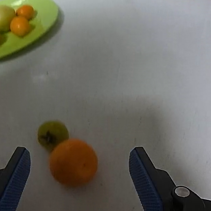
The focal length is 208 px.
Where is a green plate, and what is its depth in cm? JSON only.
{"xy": [43, 18], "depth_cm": 35.1}
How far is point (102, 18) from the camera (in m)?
0.356
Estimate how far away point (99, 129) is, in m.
0.213
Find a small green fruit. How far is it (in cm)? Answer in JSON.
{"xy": [52, 134], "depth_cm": 18.7}
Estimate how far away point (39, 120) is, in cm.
22.7
